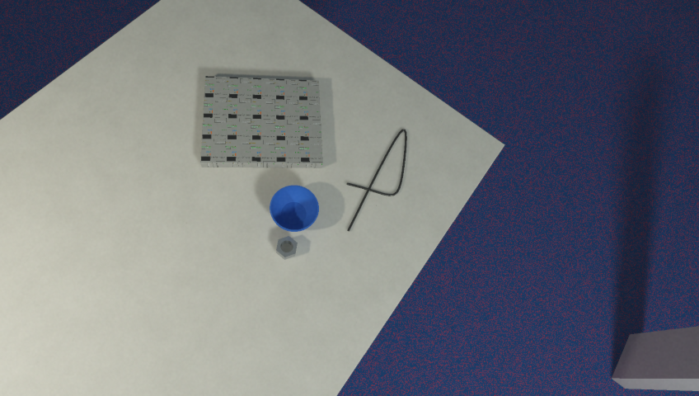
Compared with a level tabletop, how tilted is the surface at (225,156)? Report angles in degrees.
around 0°
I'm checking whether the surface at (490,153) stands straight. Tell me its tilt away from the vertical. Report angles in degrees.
around 90°
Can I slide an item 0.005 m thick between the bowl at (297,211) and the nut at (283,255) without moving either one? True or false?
true
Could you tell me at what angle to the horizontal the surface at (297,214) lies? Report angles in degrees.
around 0°
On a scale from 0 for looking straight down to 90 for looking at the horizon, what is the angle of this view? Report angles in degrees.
around 23°
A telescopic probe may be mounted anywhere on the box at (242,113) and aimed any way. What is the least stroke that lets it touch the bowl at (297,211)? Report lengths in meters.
around 0.058 m
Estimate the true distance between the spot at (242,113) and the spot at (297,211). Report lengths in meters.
around 0.247 m
